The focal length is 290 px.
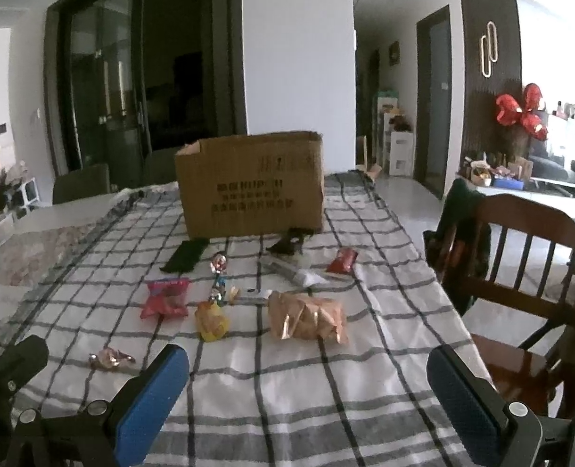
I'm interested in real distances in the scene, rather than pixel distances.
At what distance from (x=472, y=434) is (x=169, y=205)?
73.3 cm

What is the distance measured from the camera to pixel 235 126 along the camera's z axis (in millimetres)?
1612

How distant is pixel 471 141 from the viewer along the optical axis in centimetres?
212.4

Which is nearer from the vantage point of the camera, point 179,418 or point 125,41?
point 179,418

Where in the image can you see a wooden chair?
(540, 274)

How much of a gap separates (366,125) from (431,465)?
14.447 ft

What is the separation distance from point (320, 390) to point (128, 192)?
917 millimetres

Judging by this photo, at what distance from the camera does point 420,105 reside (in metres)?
3.064

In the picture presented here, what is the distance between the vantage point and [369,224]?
0.491 metres

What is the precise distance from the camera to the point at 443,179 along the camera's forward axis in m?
2.727

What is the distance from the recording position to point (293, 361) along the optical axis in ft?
0.789

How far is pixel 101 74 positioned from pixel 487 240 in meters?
2.272

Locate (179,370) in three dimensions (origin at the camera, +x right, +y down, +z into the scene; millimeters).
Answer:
(-41, 50, 94)

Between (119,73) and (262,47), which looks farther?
(119,73)

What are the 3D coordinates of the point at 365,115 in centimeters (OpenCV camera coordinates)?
(111.9, -177.7, 398.3)

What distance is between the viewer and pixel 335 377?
220 mm

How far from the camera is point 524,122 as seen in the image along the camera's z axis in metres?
1.719

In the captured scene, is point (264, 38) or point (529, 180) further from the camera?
point (529, 180)
